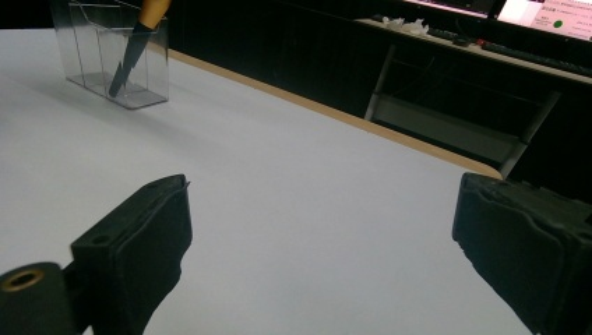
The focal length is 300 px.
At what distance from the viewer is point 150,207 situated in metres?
0.071

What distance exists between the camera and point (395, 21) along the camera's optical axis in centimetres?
122.3

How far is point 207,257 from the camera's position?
0.661 ft

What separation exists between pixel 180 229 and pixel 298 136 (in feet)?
1.022

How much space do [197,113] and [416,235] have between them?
0.288 meters

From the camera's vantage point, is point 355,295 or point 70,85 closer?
point 355,295

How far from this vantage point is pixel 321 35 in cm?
160.8

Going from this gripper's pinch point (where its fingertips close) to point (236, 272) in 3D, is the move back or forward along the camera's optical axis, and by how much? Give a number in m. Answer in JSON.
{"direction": "forward", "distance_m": 0.084}

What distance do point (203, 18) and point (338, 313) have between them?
5.775 feet

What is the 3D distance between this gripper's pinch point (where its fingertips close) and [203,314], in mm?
112

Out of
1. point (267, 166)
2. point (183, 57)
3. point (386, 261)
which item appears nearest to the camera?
point (386, 261)

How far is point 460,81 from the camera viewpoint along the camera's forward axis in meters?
1.546

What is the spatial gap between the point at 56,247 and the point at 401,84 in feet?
5.615

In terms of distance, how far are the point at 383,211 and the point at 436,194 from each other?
86 mm

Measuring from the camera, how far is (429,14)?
1.429 m

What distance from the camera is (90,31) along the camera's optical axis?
1.078ft

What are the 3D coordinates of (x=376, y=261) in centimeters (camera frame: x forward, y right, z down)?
(23.0, 6.1, 7.2)

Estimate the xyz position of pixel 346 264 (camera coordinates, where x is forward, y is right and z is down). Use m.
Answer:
(0.221, 0.038, 0.071)

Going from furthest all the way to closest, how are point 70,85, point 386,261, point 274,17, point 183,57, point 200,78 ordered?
point 274,17 → point 183,57 → point 200,78 → point 70,85 → point 386,261

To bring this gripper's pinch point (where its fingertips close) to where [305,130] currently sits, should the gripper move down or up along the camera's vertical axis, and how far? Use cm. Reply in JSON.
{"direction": "up", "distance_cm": 5.6}

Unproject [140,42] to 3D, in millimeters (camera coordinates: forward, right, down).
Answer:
(333, -171, -138)

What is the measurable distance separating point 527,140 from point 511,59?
0.561 metres

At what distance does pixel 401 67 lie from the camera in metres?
1.614

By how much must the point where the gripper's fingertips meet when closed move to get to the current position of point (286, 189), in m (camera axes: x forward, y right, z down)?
(0.173, -0.017, 0.014)

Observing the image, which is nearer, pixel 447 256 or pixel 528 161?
pixel 447 256

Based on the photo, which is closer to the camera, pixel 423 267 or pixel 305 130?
pixel 423 267

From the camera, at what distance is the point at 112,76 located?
0.342 meters
